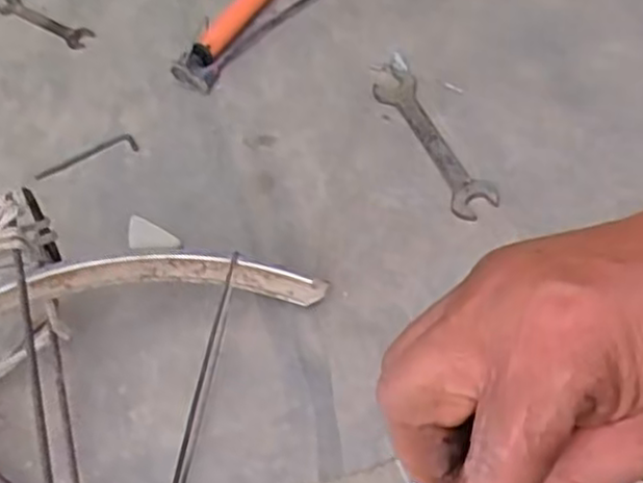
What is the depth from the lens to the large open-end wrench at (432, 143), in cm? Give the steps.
Opposite edges: (374, 67), (476, 217)
Physical size across the line of sight: about 24.9 cm
Size in the image = sqrt((476 - 374)^2 + (217 - 67)^2) = 181 px
Focal length: about 760 px
Distance from the camera = focal length * physical size / size in the image = 760 * 24.9 / 181 = 104.6 cm
